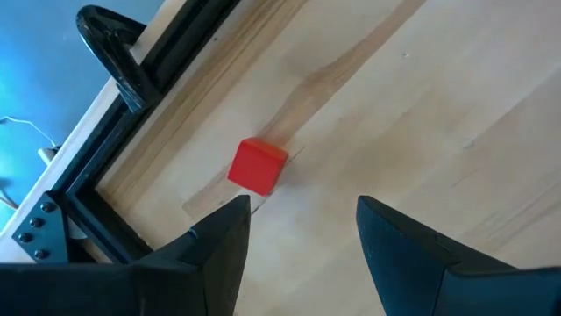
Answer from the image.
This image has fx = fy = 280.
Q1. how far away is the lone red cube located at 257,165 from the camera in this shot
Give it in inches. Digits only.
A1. 7.4

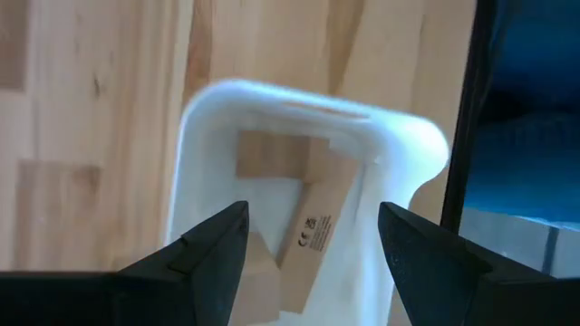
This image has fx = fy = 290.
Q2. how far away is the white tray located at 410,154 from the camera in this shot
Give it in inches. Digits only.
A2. 8.9

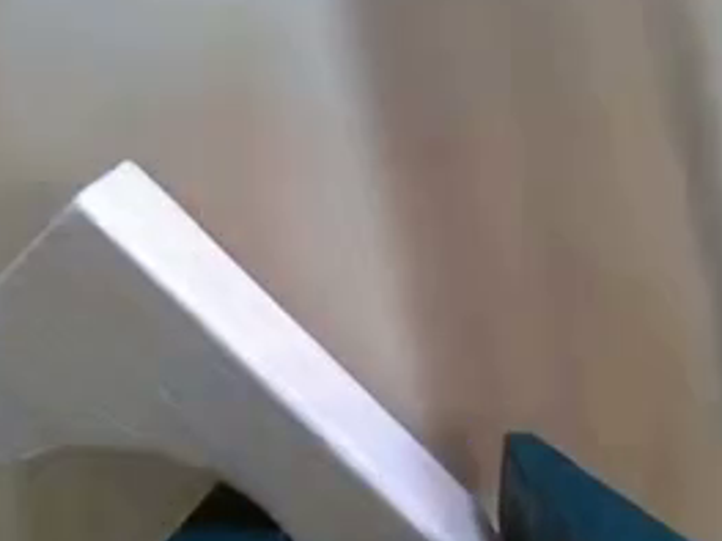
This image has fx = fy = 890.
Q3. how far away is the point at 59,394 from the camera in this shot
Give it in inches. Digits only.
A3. 3.4

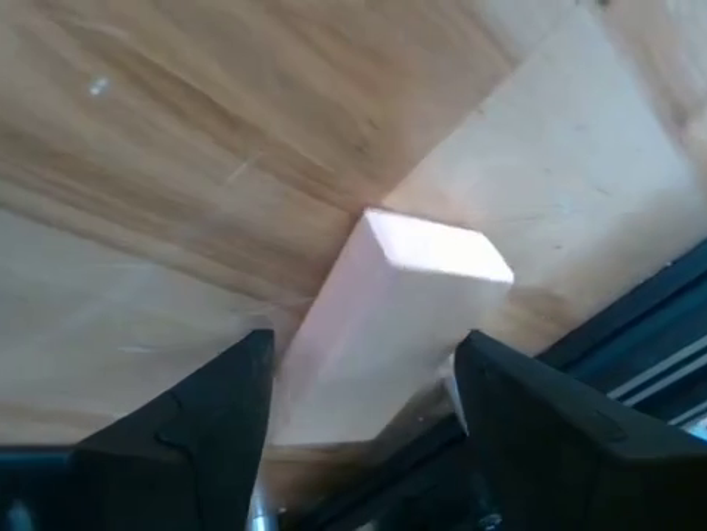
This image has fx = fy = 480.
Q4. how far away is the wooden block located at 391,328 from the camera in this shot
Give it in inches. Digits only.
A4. 3.7

